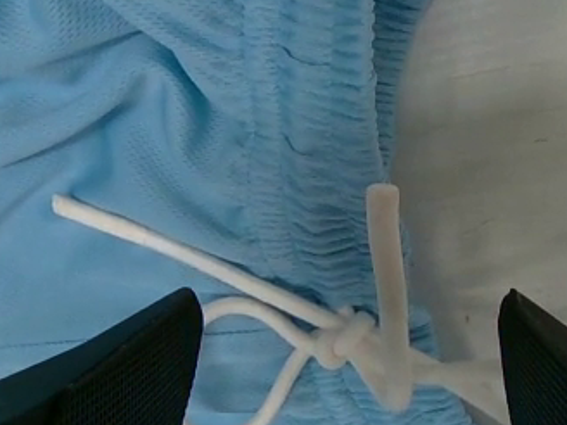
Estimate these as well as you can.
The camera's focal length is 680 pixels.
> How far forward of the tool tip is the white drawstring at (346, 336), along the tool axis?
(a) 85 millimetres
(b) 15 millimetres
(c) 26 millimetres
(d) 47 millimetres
c
